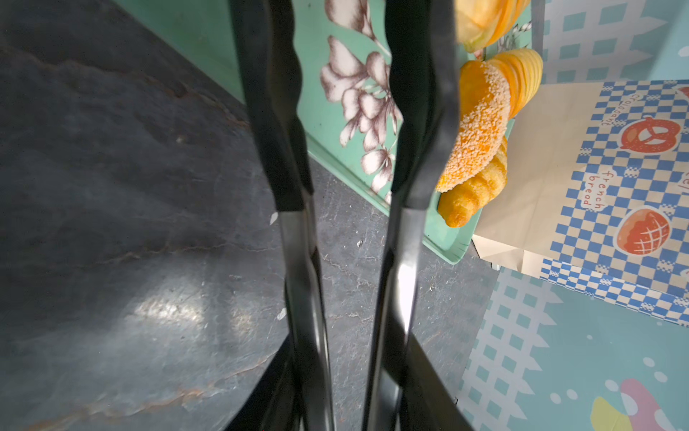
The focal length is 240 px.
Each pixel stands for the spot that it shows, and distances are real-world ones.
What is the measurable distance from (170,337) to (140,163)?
0.235 feet

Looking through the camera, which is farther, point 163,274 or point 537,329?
point 537,329

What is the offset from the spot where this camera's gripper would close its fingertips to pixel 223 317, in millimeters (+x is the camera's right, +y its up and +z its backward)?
(-63, -1, -28)

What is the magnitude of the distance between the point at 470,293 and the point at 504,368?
355mm

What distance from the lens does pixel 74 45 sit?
0.228 ft

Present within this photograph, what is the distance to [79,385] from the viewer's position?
8.8cm

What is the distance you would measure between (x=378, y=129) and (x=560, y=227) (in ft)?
1.054

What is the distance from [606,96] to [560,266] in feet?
0.816

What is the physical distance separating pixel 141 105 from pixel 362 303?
0.192 meters

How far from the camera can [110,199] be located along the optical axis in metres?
0.083

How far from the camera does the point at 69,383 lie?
0.283 ft

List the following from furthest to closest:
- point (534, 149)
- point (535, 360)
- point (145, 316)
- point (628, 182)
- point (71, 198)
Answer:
1. point (535, 360)
2. point (534, 149)
3. point (628, 182)
4. point (145, 316)
5. point (71, 198)

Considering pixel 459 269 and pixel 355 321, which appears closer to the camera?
pixel 355 321

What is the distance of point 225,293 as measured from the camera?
120 millimetres

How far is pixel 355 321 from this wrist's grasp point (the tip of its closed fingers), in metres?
0.125

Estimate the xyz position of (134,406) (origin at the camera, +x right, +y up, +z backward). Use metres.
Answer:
(-0.092, -0.079, -0.102)

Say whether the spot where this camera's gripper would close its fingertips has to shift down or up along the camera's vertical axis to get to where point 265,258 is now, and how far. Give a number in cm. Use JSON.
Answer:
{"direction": "up", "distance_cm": 2.6}

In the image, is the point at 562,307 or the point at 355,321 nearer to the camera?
the point at 355,321

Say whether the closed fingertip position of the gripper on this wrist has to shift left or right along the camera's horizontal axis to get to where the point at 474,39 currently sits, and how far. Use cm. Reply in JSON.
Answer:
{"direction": "right", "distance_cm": 10.0}

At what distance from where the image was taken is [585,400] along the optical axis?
0.582m

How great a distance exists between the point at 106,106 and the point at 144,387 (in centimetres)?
10.6

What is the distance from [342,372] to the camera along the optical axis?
8.47 inches

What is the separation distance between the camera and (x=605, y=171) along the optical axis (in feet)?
1.029

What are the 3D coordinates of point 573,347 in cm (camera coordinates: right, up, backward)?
(58.3, -33.8, -62.6)

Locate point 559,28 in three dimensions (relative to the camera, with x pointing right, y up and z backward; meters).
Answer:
(0.404, 0.325, -0.463)

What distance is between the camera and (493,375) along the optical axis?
692 millimetres

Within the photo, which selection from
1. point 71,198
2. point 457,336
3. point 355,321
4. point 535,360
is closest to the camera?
point 71,198
